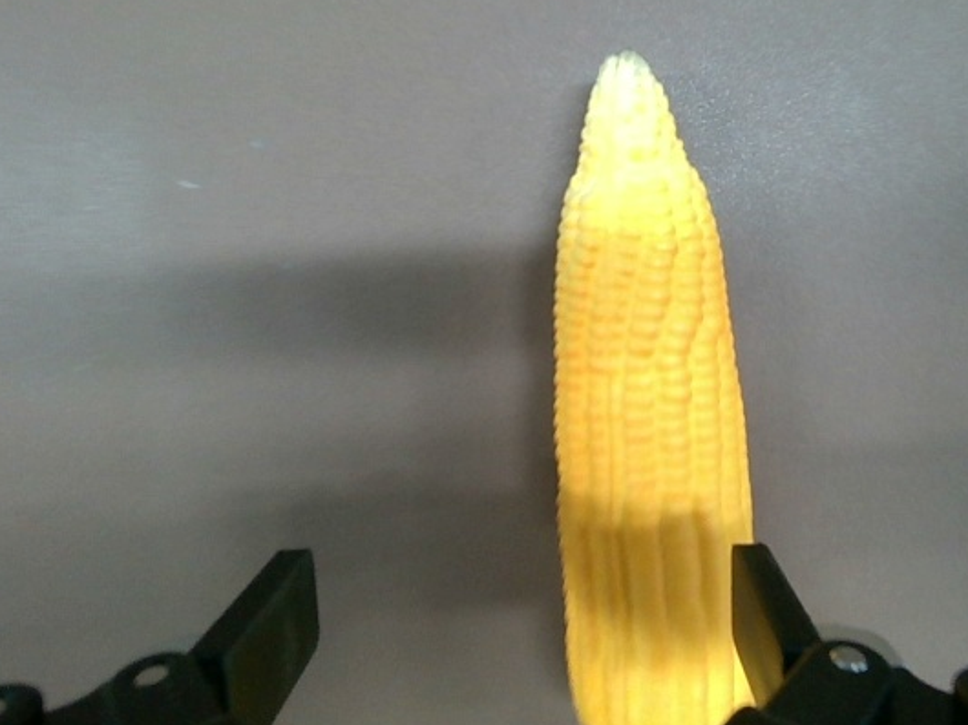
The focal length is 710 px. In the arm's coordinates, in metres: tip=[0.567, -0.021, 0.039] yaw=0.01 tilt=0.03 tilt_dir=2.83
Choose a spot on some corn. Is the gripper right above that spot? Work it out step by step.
Corn: at (651, 430)
Spot straight below the gripper: (537, 496)
Offset right in the image ~ 0.029 m
Offset up in the image ~ 0.030 m
Image right, in the arm's axes = (cos(yaw), sin(yaw)) = (cos(0.01), sin(0.01)) = (1.000, 0.010)
Image up, in the arm's axes = (-sin(yaw), cos(yaw)) = (-0.010, 1.000)
Move = offset right * image right + offset up * image up = 0.029 * (1.000, 0.010) + 0.030 * (-0.010, 1.000) = (0.029, 0.030) m
Target = tip + move = (0.567, -0.021) + (0.029, 0.030) = (0.596, 0.009) m
Distance to move = sqrt(0.029**2 + 0.030**2) = 0.042 m
Lined up (within 0.02 m)? 0.042 >= 0.02, so no
